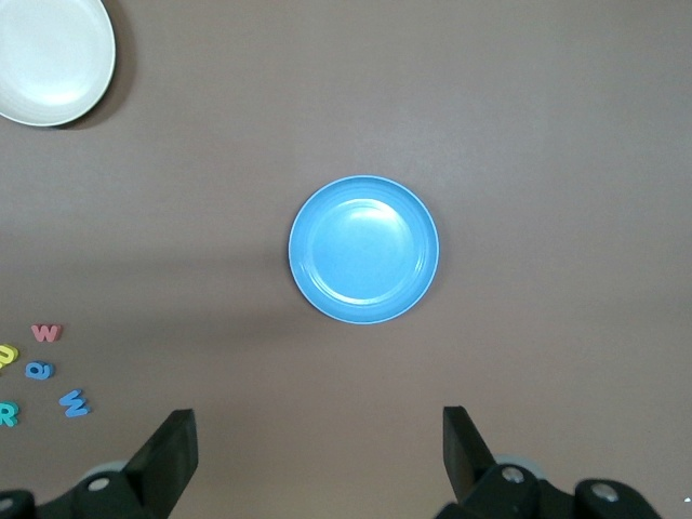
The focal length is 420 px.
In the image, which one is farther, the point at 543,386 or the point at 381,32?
the point at 543,386

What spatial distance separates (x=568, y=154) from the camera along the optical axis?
1.824 ft

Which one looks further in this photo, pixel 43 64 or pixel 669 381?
pixel 669 381

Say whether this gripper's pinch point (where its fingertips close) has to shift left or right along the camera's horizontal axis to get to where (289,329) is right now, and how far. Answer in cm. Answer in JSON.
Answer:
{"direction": "left", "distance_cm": 7.2}

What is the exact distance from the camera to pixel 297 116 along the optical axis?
0.549 m

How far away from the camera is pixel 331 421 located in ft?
2.002

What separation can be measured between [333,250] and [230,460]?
1.152 ft

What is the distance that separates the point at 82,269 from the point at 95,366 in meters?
0.141

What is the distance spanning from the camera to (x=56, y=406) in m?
0.606

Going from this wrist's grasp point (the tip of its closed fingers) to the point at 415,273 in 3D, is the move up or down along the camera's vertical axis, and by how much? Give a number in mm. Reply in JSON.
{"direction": "up", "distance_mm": 44}

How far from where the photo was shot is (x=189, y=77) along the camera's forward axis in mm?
541

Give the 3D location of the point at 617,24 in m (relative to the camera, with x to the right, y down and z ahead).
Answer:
(0.347, -0.305, 0.533)

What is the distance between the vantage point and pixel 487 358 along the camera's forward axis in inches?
23.49

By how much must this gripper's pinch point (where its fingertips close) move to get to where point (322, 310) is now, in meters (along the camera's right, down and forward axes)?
(-0.024, 0.007, 0.398)

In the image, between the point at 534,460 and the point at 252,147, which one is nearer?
the point at 252,147

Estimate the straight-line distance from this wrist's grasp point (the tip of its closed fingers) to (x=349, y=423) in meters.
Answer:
0.481

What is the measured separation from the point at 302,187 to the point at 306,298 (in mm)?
153

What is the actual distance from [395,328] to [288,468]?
268 millimetres

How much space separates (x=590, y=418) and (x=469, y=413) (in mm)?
180

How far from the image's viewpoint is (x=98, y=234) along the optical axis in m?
0.569

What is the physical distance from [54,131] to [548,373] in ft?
2.488

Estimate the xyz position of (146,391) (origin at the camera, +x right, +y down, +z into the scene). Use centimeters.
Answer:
(-29.3, 19.0, 60.3)

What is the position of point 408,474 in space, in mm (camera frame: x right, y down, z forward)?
(89, 319, 623)

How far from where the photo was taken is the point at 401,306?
0.565m

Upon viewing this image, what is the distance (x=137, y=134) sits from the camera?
0.551 meters
